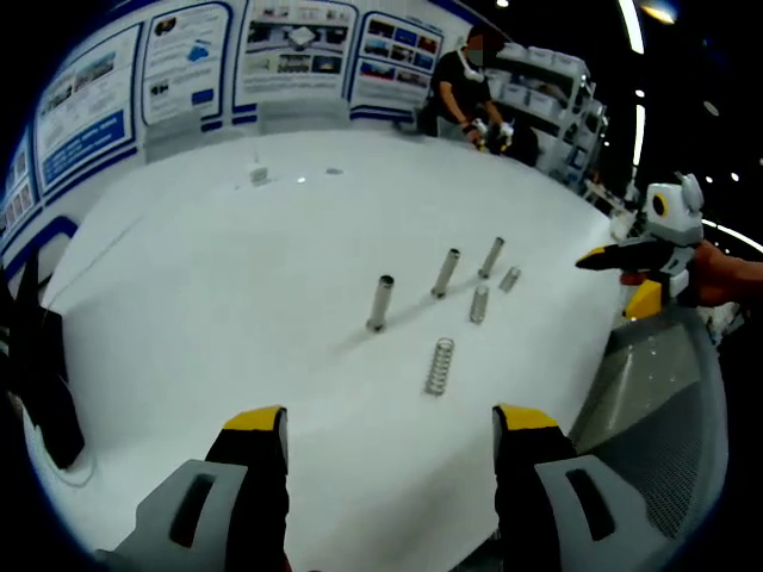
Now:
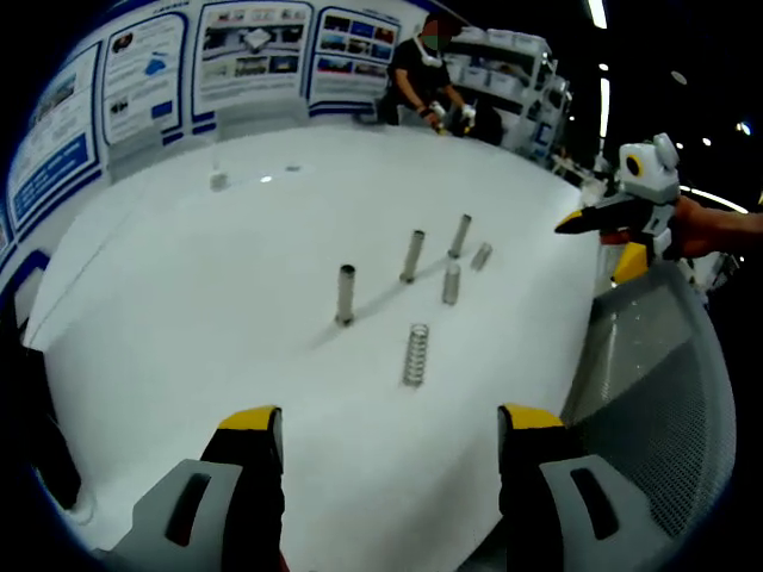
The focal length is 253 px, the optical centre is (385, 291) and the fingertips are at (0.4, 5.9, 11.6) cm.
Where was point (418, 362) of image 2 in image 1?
[441, 373]
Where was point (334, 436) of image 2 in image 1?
[350, 437]
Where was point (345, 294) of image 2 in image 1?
[380, 302]
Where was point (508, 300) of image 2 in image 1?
[531, 324]
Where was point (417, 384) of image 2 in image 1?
[438, 394]
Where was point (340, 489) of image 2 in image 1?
[349, 488]
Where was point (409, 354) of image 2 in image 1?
[433, 366]
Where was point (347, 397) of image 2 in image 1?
[369, 401]
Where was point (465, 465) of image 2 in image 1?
[474, 472]
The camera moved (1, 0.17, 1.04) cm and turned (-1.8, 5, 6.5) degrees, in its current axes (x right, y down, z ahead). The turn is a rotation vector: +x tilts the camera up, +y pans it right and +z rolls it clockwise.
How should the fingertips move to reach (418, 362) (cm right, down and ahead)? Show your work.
In image 1: (441, 373)
Lens distortion: small
Without the rotation = (441, 373) rotated by (1.8, -5, -6.5) degrees = (426, 358)
Parallax in x = 426 - 418 = 8 px, too small to triangulate
Estimated depth: about 19.7 cm
Right of the camera: about 2.6 cm
Down from the camera: about 5.7 cm
Offset = (right, down, depth) - fingertips = (2.6, 5.7, 19.7) - (0.4, 5.9, 11.6) = (2.2, -0.2, 8.1) cm
If I closed now, would that point be between the fingertips? no
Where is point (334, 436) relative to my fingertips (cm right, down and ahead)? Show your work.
In image 1: (350, 437)
Lens distortion: too large to triangulate
Estimated depth: about 14.6 cm
Right of the camera: about -3.4 cm
Down from the camera: about 9.6 cm
Offset = (right, down, depth) - fingertips = (-3.4, 9.6, 14.6) - (0.4, 5.9, 11.6) = (-3.8, 3.7, 3.0) cm
If I closed now, would that point be between the fingertips? no
